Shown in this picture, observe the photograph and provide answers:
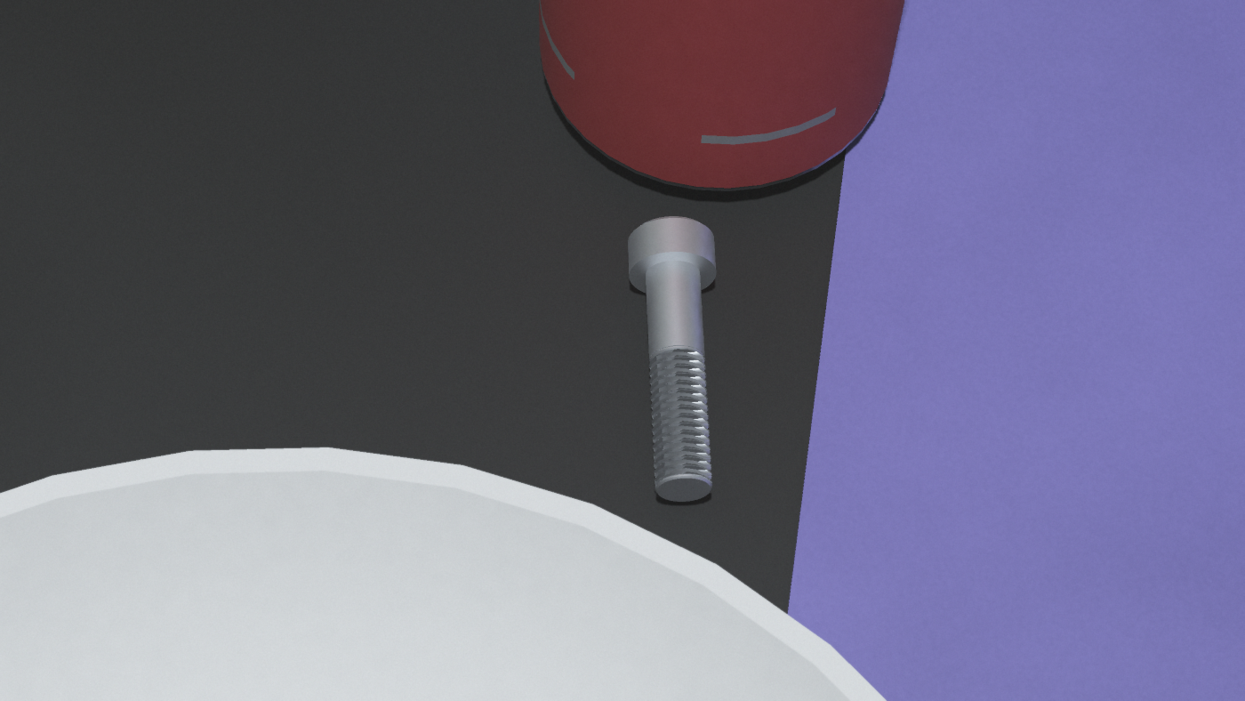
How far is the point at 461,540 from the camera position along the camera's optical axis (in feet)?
0.90

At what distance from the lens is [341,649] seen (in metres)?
0.28

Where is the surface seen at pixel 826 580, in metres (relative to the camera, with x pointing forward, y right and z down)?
(0.315, 0.027, 0.031)

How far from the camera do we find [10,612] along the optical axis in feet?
0.90

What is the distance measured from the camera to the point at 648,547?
266mm

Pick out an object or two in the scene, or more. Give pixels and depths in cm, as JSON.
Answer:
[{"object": "bolt", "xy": [676, 348], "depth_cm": 32.2}]

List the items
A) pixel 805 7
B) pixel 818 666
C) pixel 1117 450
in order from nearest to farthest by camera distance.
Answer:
pixel 818 666
pixel 805 7
pixel 1117 450

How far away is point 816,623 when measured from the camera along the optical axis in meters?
0.31

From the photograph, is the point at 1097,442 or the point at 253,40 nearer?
the point at 1097,442

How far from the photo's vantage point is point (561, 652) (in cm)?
27.7

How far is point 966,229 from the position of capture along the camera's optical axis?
0.34 m

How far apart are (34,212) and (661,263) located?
0.304ft

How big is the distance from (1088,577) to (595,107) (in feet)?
0.31

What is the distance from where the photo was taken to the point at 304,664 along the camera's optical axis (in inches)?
11.13

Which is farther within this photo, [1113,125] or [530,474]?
[1113,125]

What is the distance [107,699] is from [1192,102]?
18.4 cm

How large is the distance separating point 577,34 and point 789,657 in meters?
0.10

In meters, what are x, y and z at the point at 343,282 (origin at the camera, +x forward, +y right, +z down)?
(0.338, -0.040, -0.010)
